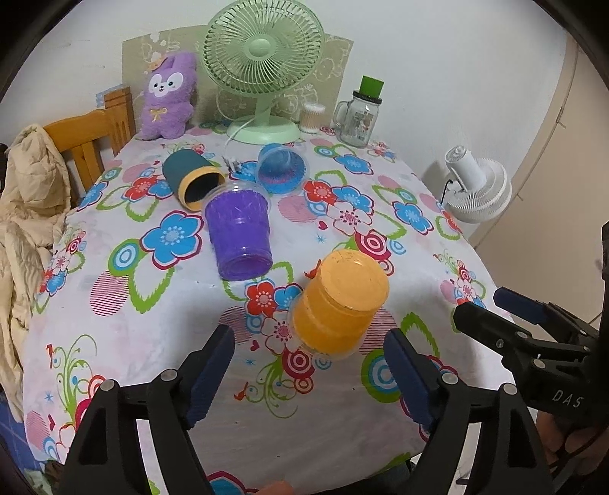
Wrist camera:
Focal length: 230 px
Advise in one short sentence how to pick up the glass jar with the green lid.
Grip it gently but firmly around the body and keep it upright so it doesn't slip or break.

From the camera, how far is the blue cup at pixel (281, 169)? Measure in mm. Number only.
348

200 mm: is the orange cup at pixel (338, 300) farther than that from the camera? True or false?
false

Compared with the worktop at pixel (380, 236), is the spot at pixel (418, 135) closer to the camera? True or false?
false

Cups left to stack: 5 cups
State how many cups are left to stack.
5 cups

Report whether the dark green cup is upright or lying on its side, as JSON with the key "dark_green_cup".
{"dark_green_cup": "lying on its side"}

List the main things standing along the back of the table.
Purple plush toy, green fan, small white container, green-lidded glass jar

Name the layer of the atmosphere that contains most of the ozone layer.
The stratosphere

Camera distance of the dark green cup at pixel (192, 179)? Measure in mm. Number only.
245

